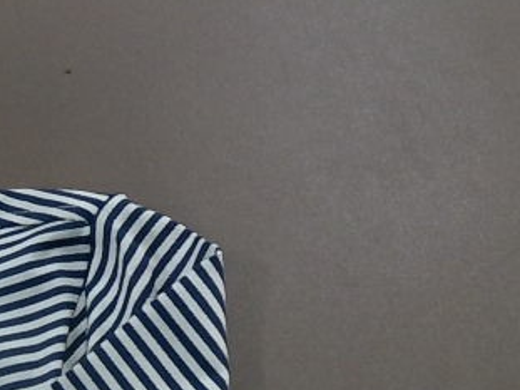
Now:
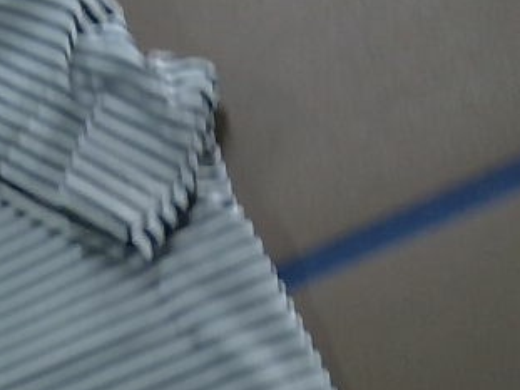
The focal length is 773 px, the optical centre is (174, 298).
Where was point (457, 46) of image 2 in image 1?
out of view
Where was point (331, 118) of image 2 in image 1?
out of view
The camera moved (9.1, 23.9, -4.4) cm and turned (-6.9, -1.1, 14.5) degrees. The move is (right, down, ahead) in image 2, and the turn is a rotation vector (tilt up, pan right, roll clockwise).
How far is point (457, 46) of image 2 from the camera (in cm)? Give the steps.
Match in image 1: out of view, so can't triangulate
Depth ≈ 23.6 cm
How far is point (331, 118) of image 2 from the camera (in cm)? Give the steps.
Match in image 1: out of view, so can't triangulate
Depth ≈ 24.5 cm
